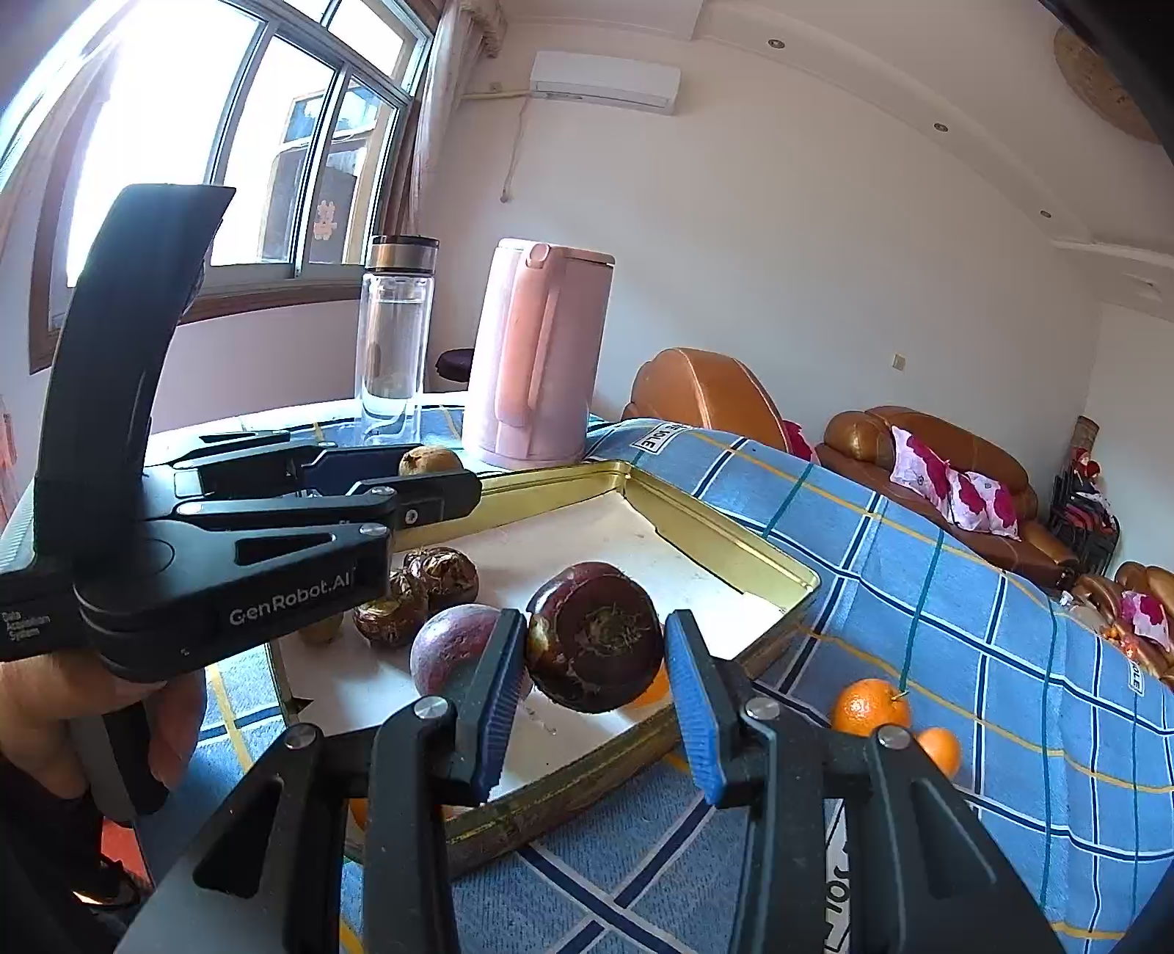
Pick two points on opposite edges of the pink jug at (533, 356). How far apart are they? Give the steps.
Actual size ≈ 12.4 cm
Endpoints: (475, 347), (597, 367)
Size in the image = √((597 - 475)² + (367 - 347)²) = 124 px
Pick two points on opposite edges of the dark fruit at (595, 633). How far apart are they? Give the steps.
Actual size ≈ 4.0 cm
Endpoints: (595, 562), (595, 712)
Size in the image = 712 - 562 = 150 px
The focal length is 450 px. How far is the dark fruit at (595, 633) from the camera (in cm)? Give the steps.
Depth = focal length · actual size / size in the image = 450 · 4.0 / 150 = 12.0 cm
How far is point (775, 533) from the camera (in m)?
0.36
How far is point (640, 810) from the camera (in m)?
0.15
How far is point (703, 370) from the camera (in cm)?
135.6
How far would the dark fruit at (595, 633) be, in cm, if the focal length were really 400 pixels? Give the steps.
Depth = focal length · actual size / size in the image = 400 · 4.0 / 150 = 10.7 cm
